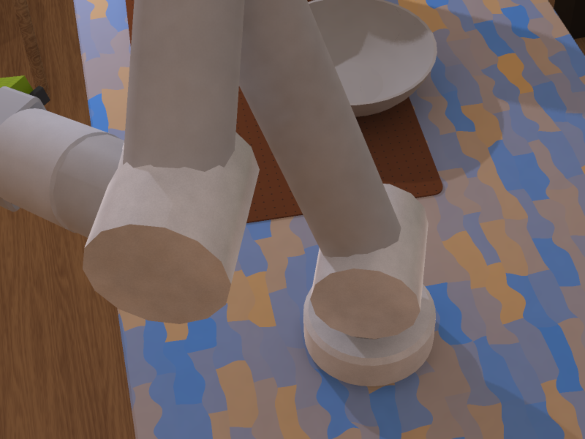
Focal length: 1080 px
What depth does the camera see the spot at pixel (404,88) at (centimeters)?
105.7
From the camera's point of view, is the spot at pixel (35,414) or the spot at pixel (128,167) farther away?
spot at pixel (35,414)
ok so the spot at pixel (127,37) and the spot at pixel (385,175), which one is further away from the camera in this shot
spot at pixel (127,37)
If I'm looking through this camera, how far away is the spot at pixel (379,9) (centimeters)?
110.1
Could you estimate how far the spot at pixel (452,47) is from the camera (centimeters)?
112.4
